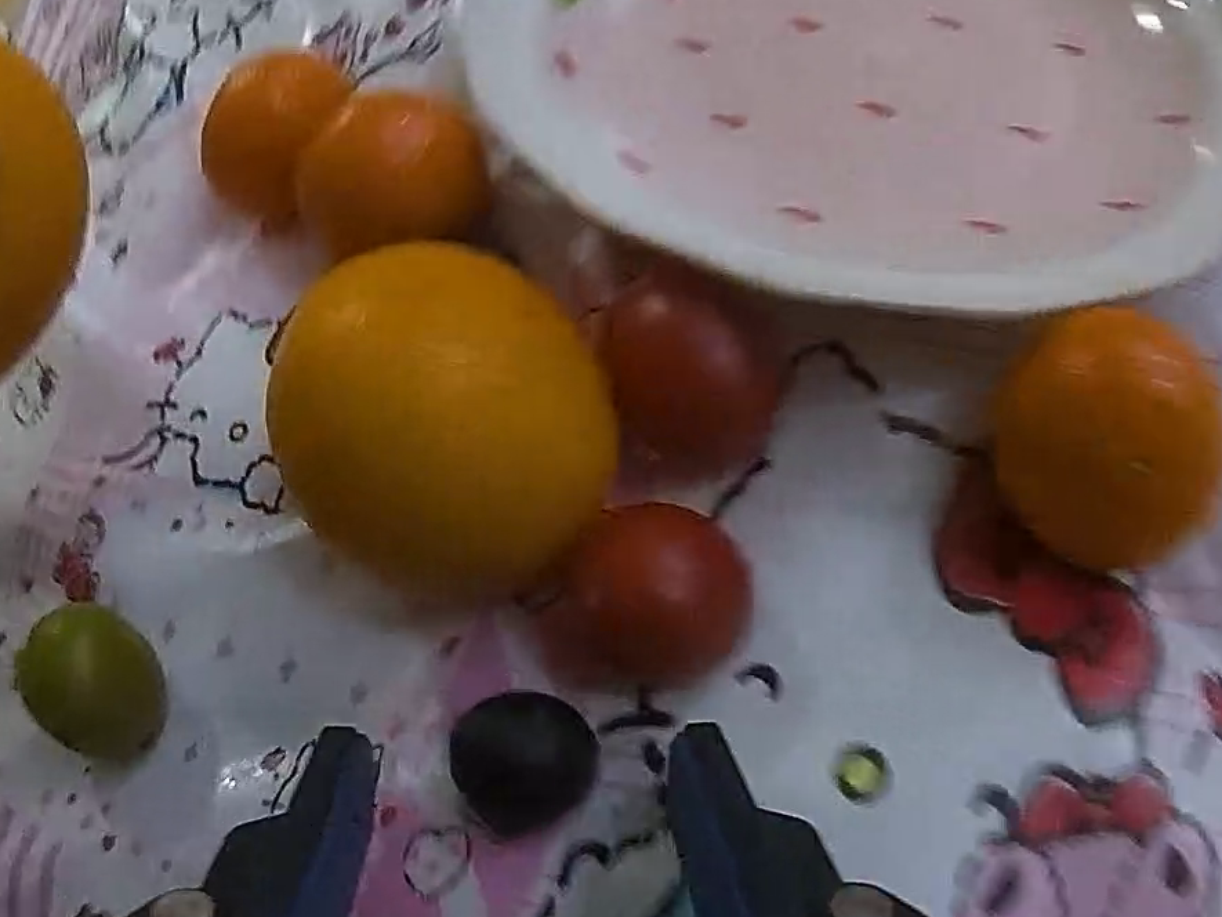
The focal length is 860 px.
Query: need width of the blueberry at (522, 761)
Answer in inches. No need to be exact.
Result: 1 inch
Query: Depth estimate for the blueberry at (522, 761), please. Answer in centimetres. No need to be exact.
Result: 13 centimetres
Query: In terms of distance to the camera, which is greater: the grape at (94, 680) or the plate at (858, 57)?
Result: the plate
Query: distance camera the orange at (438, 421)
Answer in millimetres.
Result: 124 millimetres
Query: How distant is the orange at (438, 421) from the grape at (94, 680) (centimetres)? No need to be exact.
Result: 9 centimetres
